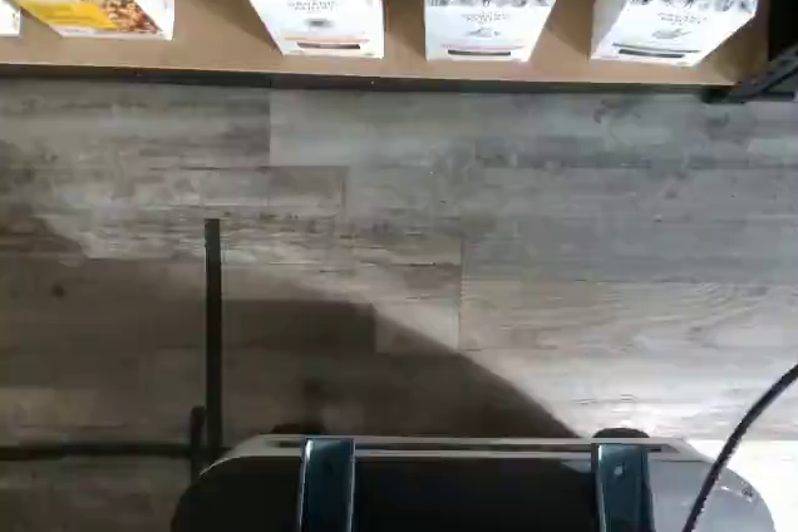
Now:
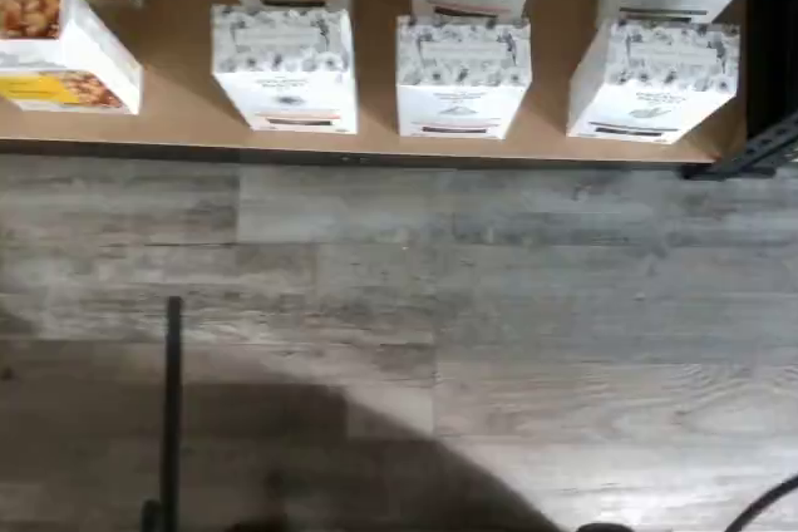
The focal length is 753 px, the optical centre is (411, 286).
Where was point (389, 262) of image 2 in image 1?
[416, 185]
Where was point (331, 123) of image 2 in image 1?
[360, 47]
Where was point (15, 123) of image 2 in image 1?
[56, 49]
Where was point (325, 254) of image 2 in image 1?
[354, 177]
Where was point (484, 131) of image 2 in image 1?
[509, 53]
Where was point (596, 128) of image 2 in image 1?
[619, 50]
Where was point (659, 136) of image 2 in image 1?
[680, 57]
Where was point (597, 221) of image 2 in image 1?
[620, 143]
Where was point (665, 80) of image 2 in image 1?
[687, 0]
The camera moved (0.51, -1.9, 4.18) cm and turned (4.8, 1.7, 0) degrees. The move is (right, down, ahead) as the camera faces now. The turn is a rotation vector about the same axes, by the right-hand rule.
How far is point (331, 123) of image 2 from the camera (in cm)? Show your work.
In image 1: (360, 47)
Lens distortion: small
With the camera's turn undone = (360, 47) rotated by (-4.8, -1.7, 0) degrees = (339, 114)
Disparity in y = 114 − 123 = -9 px, too small to triangulate
Depth by eye ≈ 83.0 cm
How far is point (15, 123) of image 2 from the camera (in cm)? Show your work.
In image 1: (56, 49)
Lens distortion: small
With the camera's turn undone = (56, 49) rotated by (-4.8, -1.7, 0) degrees = (37, 114)
Disparity in x = 37 − 15 = 22 px
Pixels from centre = 37 − 411 = -374 px
Depth = (focal length × move right − pixels from centre × move ahead) / disparity = (753 × 0.51 − (-374) × 4.18) / 22 = (384.03 − (-1563.32)) / 22 = 1947.35 / 22 = 88.5 cm
